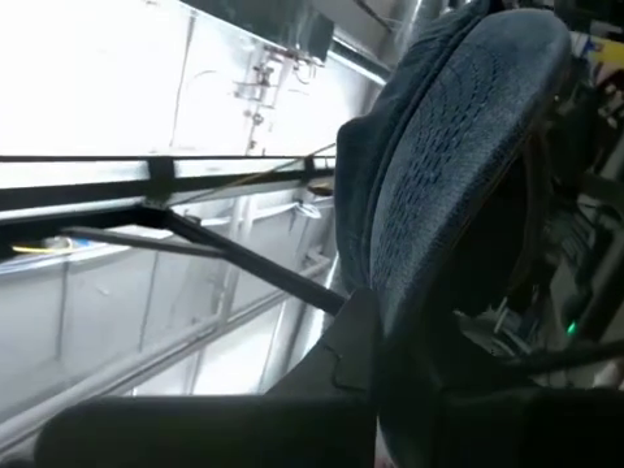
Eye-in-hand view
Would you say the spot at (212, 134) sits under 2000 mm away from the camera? No
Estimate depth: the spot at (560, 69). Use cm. 7.9 cm
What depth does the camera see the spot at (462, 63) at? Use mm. 100 mm
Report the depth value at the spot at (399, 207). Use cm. 9.6 cm
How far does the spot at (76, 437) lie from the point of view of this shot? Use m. 0.036 m
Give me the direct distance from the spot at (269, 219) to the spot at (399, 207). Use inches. 160.5 in
